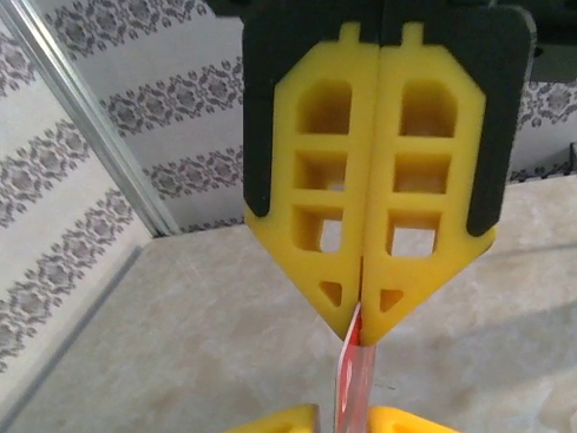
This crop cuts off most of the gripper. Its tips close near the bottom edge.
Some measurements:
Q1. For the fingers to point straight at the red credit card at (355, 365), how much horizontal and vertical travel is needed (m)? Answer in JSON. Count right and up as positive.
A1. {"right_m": 0.003, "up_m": 0.008}

